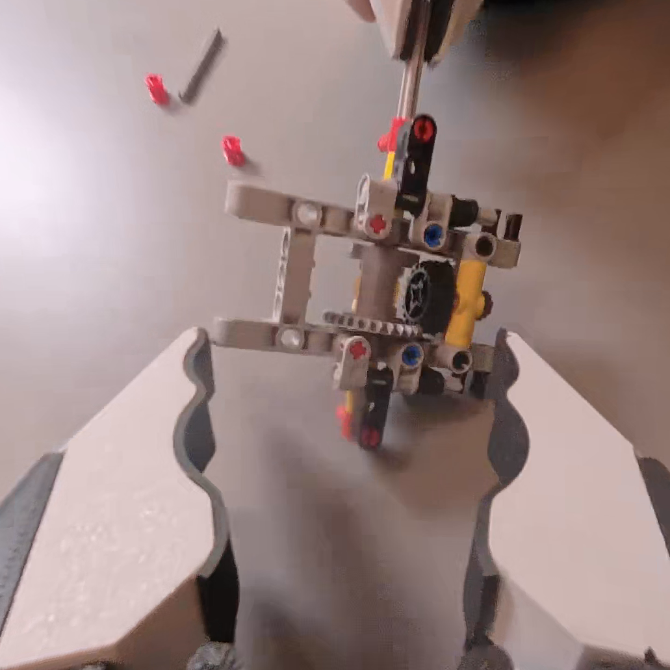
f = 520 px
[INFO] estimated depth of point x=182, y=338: 12.4 cm.
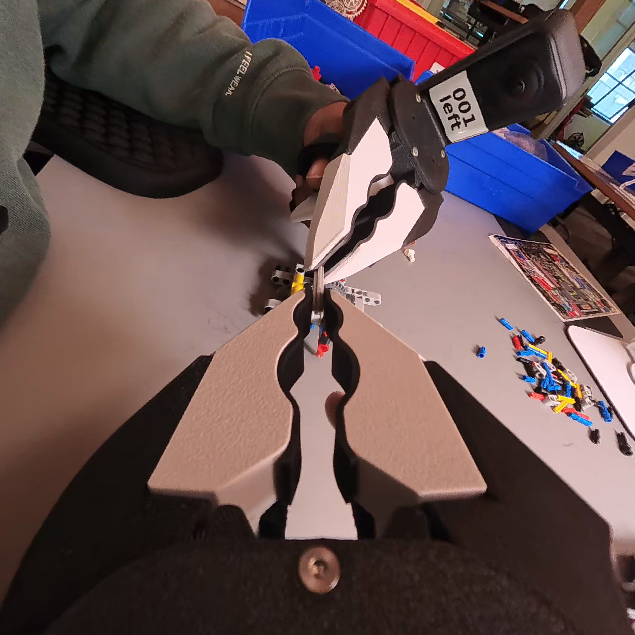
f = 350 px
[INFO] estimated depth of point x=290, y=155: 30.1 cm.
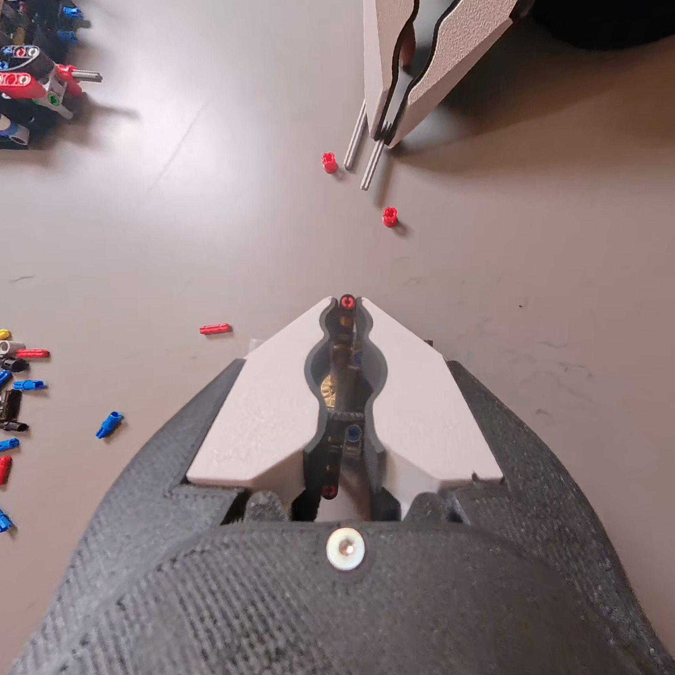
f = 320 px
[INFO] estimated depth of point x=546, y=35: 16.3 cm.
